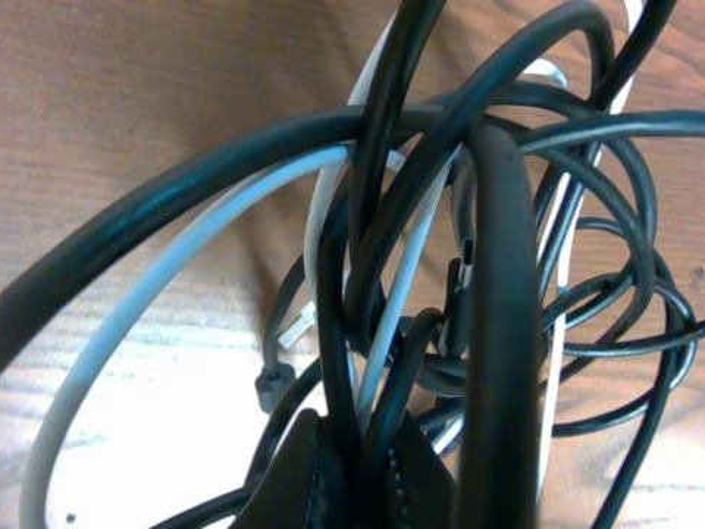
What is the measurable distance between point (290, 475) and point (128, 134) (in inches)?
6.41

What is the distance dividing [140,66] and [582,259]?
0.232 meters

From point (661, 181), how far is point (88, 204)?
29.2 cm

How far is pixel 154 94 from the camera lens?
18.6 cm

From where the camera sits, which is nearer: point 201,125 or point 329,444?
point 329,444

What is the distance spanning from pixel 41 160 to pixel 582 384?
28.1 centimetres

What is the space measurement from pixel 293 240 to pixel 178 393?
8.0 cm

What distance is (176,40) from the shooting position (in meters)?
0.187

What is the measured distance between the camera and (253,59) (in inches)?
7.72

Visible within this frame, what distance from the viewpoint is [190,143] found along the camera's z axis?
7.55 inches

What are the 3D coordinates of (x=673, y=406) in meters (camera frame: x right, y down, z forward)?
(0.196, 0.087, 0.289)

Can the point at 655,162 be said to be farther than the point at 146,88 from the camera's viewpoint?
Yes

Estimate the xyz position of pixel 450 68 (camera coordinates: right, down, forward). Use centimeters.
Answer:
(4.6, -9.2, 22.4)

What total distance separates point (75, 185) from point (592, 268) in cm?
25.2

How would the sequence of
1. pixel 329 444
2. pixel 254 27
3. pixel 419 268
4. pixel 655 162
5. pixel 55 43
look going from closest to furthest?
pixel 329 444
pixel 55 43
pixel 254 27
pixel 419 268
pixel 655 162

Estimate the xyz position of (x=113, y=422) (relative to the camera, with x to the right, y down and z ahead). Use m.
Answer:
(-0.097, 0.064, 0.192)

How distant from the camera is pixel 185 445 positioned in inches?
7.95

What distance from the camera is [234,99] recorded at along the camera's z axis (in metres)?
0.195

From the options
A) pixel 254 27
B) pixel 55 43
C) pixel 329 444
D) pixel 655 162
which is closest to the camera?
pixel 329 444

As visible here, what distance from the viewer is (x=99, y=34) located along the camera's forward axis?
17.8 centimetres

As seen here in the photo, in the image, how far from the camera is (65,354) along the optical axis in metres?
0.185

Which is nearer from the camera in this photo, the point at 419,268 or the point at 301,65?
the point at 301,65

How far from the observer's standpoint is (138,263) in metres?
0.190
